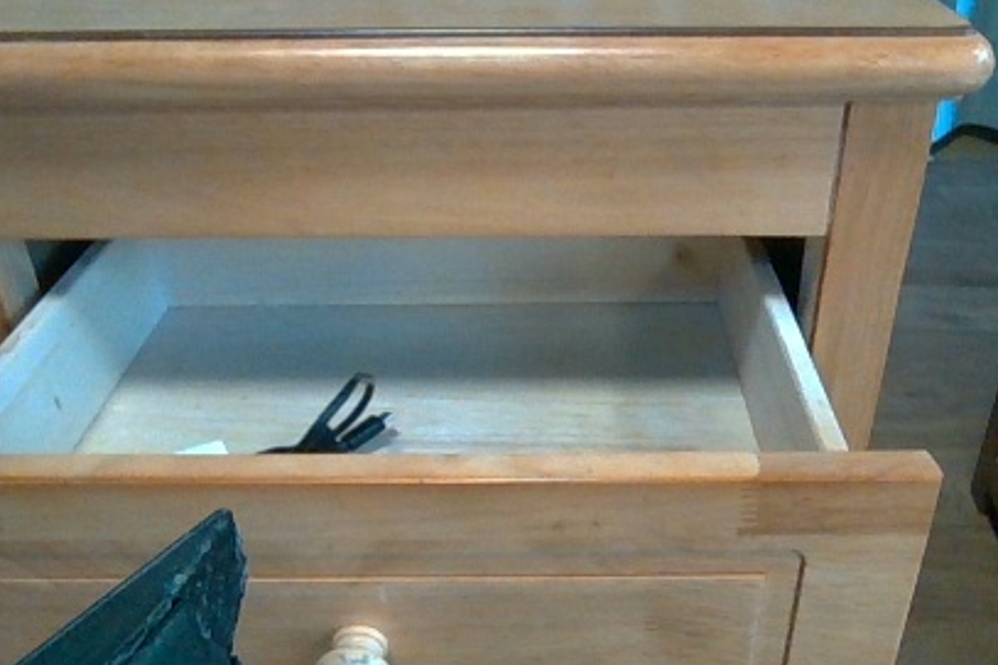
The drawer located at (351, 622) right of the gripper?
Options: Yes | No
No
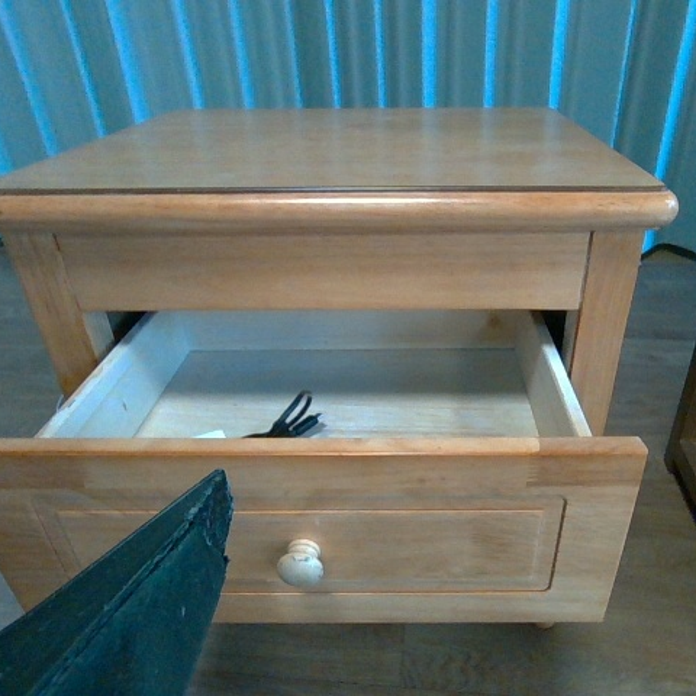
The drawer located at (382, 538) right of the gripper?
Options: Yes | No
No
